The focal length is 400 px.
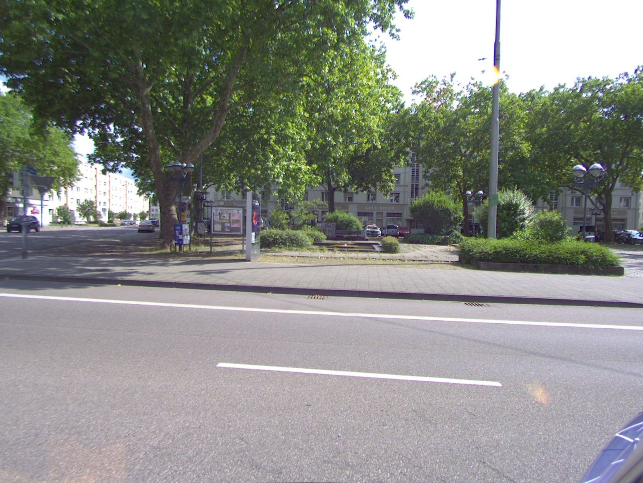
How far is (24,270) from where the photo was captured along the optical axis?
36.0 ft

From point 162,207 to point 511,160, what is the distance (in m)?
31.9

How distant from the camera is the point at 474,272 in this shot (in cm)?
1242

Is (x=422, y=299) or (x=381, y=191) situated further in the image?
(x=381, y=191)

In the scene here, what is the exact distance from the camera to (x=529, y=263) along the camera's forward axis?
13666mm

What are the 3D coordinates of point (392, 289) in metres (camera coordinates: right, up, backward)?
(1.67, -1.09, -9.51)

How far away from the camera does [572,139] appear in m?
46.5

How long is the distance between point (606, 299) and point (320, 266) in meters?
7.53

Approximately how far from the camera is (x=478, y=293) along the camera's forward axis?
926cm

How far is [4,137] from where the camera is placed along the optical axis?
1776 inches

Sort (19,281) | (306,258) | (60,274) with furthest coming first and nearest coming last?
1. (306,258)
2. (60,274)
3. (19,281)

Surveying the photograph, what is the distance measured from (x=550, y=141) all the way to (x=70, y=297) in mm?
44026

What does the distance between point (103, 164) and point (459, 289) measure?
3767 cm

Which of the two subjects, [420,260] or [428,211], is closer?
[420,260]

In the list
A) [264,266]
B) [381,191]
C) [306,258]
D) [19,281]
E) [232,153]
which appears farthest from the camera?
[381,191]

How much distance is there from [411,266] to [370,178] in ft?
114

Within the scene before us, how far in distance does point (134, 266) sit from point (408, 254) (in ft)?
37.6

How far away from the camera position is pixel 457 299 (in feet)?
30.2

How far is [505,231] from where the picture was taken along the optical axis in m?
20.3

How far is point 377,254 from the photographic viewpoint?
17642 millimetres

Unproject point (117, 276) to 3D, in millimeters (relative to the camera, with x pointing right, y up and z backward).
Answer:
(-5355, -886, -10286)

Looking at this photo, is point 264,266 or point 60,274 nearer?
point 60,274

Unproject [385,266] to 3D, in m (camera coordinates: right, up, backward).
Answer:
(2.13, -0.80, -13.42)
